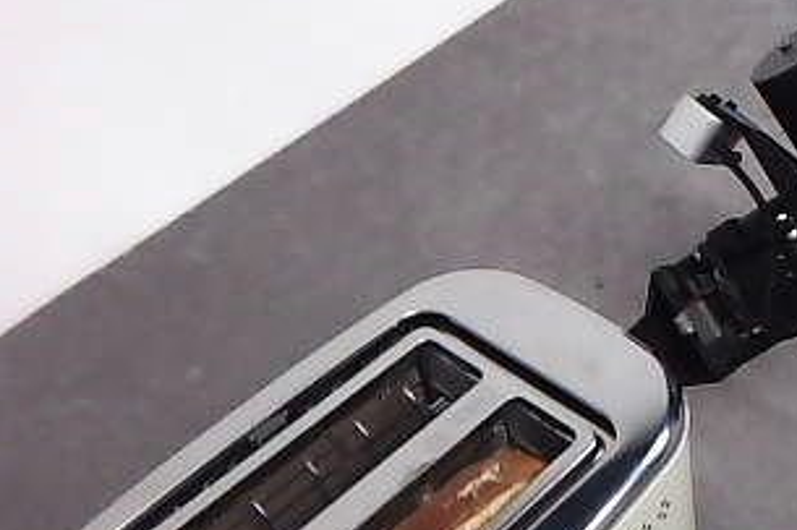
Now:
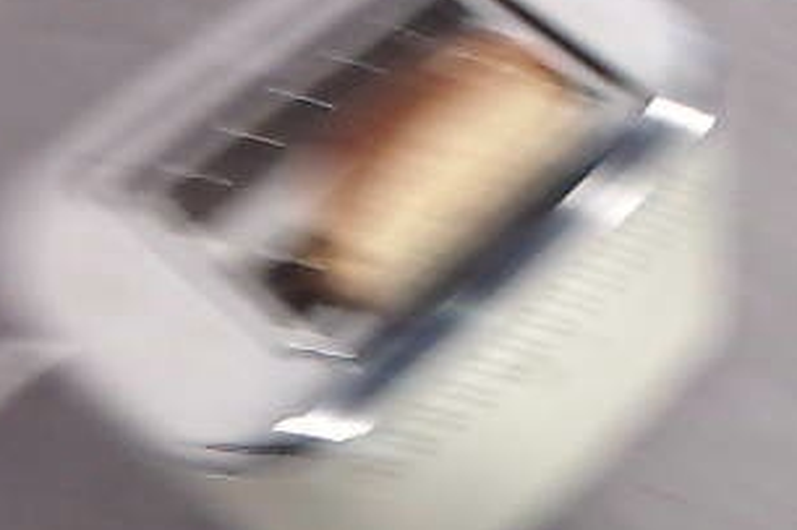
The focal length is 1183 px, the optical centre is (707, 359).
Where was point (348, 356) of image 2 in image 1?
out of view
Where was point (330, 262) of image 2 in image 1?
out of view
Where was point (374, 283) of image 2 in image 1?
out of view
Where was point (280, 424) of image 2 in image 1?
out of view
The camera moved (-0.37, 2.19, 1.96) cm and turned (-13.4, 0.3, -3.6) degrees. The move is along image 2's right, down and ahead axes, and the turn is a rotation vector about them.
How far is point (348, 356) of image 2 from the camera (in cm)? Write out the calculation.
Match in image 1: out of view, so can't triangulate
Depth by eye ~ 38.8 cm
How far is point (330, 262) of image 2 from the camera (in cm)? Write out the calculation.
Match in image 1: out of view, so can't triangulate
Depth by eye ~ 40.7 cm
